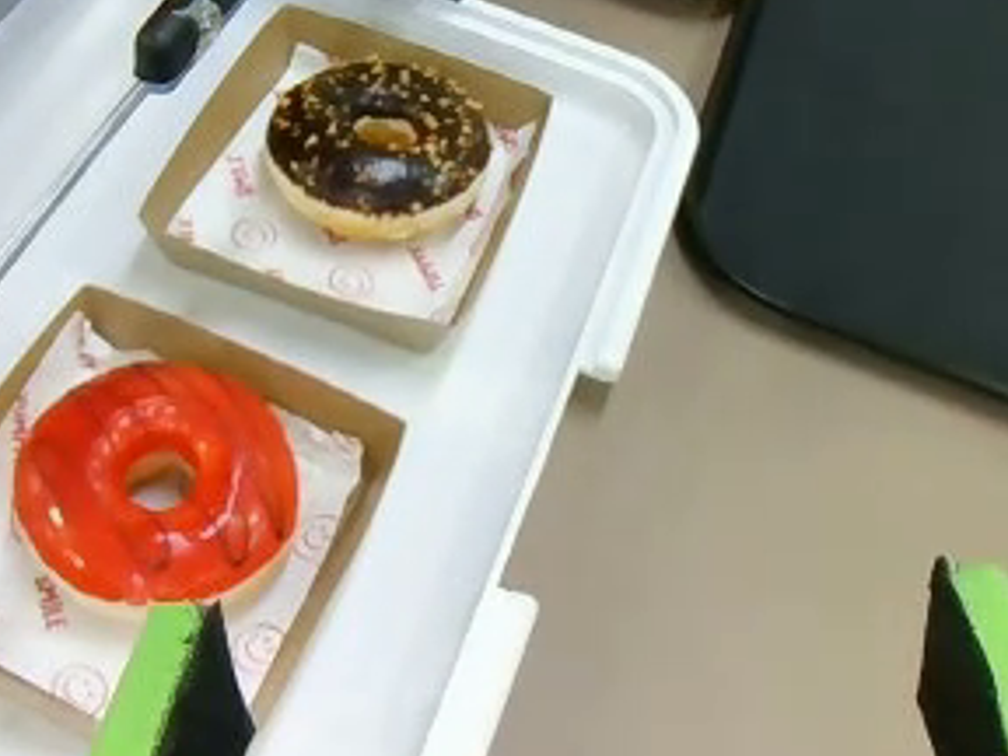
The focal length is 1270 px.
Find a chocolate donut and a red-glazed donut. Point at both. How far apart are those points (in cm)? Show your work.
Chocolate donut: at (379, 145), depth ≈ 52.0 cm
Red-glazed donut: at (145, 421), depth ≈ 40.5 cm
Gap across the image ≈ 12.0 cm
Depth gap = 52.0 - 40.5 = 11.5 cm
Total distance = √(gap across the image² + depth gap²) = √(12.0² + 11.5²) = 16.6 cm
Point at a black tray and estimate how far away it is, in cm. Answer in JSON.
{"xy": [929, 176], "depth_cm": 61.4}
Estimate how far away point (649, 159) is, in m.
0.559
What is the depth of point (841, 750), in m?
0.411
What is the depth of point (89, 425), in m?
0.400
